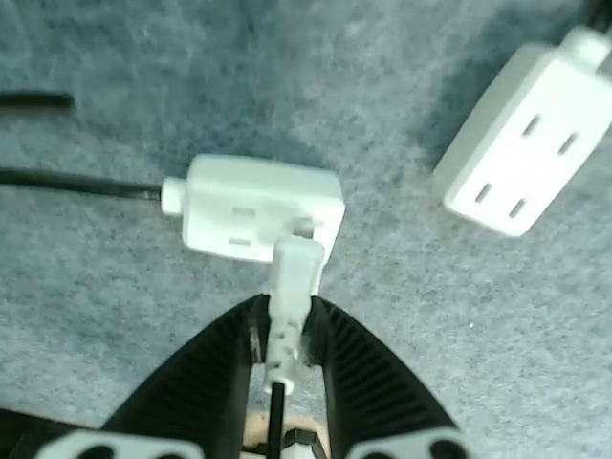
<question>Is the point at (356, 366) nearer the camera than the point at (382, 260) is?
a. Yes b. No</question>
<answer>a</answer>
<question>How far into the scene is the white outlet socket near (251, 209), counting from the camera?
a. 85 millimeters b. 131 millimeters</question>
<answer>b</answer>
<question>Estimate the distance between the camera and the point at (342, 139).
a. 139 millimeters b. 95 millimeters c. 64 millimeters</question>
<answer>a</answer>
<question>How far away from the viewer does the point at (516, 343) sit?
a. 294 millimeters b. 455 millimeters c. 190 millimeters</question>
<answer>c</answer>
<question>What's the range from the camera to the point at (131, 300)?
a. 102 millimeters b. 55 millimeters c. 189 millimeters</question>
<answer>c</answer>
